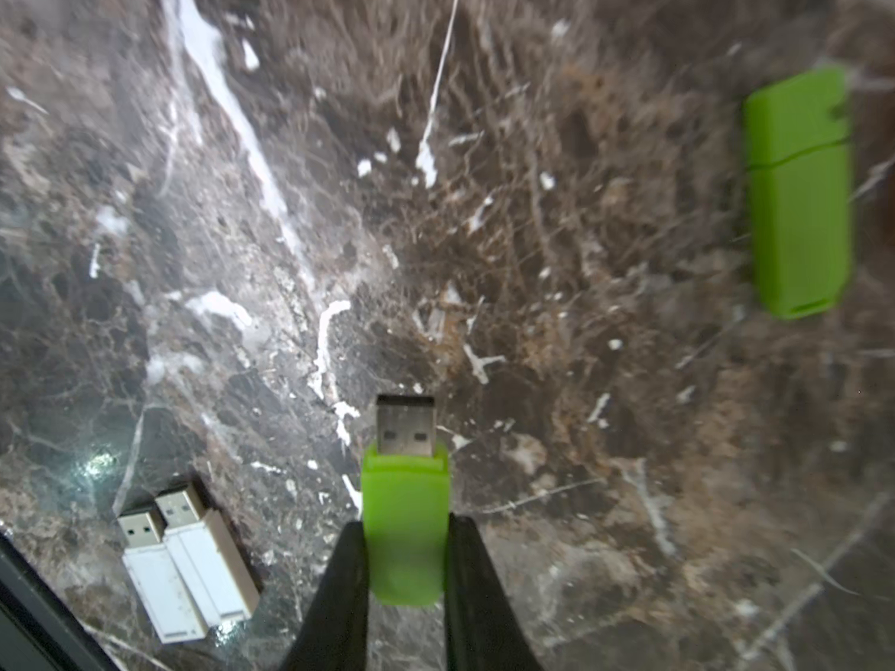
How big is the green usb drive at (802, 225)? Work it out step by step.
True span ≈ 5.9 cm
Edge pixels: (794, 77), (807, 314)
Apparent span = √((807 − 794)² + (314 − 77)²) = 237 px
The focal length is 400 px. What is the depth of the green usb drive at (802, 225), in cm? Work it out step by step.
Distance = focal length × true span ÷ apparent span = 400 × 5.9 ÷ 237 = 10.0 cm
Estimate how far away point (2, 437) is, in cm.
13.7
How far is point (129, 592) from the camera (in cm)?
15.5
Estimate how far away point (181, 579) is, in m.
0.143
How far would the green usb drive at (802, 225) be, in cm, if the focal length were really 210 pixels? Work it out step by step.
Distance = focal length × true span ÷ apparent span = 210 × 5.9 ÷ 237 = 5.2 cm
